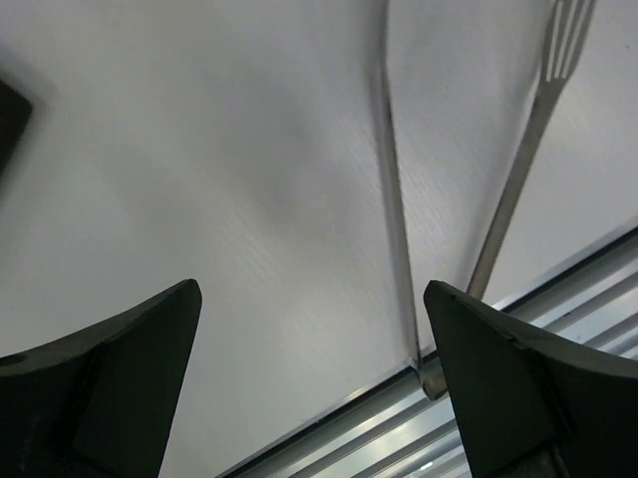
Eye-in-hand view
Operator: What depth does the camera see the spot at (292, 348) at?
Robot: 0.283 m
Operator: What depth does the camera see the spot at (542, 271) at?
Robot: 0.272 m
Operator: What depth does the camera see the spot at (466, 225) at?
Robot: 0.263 m
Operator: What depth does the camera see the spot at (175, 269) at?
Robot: 0.267 m
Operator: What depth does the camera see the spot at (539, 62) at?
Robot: 0.237 m
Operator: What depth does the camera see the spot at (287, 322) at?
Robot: 0.278 m
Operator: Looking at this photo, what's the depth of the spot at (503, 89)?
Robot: 0.241 m
